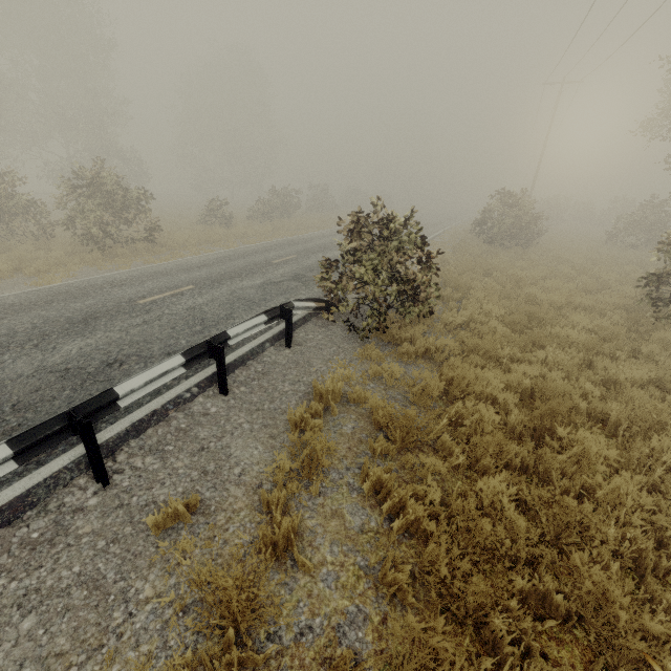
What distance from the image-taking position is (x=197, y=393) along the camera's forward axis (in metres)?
5.22

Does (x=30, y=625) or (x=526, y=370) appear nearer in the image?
(x=30, y=625)

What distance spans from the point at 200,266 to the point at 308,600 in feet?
37.3

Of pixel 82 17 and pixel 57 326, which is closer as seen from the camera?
pixel 57 326

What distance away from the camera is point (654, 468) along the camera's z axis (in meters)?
4.11

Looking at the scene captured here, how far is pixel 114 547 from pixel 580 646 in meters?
4.05

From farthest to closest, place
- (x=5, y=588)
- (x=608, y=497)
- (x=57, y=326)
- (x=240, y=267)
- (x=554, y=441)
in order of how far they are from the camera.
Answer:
1. (x=240, y=267)
2. (x=57, y=326)
3. (x=554, y=441)
4. (x=608, y=497)
5. (x=5, y=588)

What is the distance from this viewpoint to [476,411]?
17.1 feet

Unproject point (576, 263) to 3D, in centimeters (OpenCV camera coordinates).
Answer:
(1191, -356, 1661)

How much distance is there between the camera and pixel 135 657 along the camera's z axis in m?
2.37

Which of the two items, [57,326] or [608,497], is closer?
[608,497]

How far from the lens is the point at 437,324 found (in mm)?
8648

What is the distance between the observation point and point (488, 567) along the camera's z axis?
120 inches

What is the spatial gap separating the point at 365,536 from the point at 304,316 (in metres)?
5.69

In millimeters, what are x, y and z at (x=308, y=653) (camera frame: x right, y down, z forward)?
(-195, 2327, 2453)

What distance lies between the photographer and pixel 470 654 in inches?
103

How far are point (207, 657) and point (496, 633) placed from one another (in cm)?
214

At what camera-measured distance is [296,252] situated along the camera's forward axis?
15.4m

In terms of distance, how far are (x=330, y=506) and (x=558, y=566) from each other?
87.4 inches

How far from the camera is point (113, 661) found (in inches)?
92.5

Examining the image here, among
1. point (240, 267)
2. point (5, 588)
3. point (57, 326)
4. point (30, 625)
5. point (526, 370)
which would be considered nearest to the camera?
point (30, 625)

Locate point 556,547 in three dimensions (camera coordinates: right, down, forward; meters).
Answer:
(2.28, 2.19, 3.47)

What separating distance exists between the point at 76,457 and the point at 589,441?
604 cm
